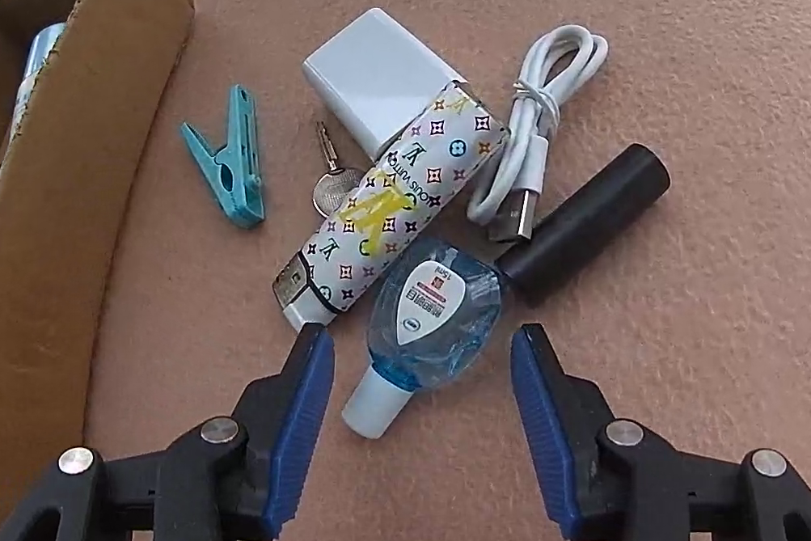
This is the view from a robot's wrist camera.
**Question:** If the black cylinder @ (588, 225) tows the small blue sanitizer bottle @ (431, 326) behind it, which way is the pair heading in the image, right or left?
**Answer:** Right.

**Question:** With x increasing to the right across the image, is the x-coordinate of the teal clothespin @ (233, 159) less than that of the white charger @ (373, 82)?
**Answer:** Yes.

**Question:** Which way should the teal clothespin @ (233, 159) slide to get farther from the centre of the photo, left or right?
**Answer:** Left.

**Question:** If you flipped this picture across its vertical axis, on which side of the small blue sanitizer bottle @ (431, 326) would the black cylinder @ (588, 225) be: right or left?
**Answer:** Left.

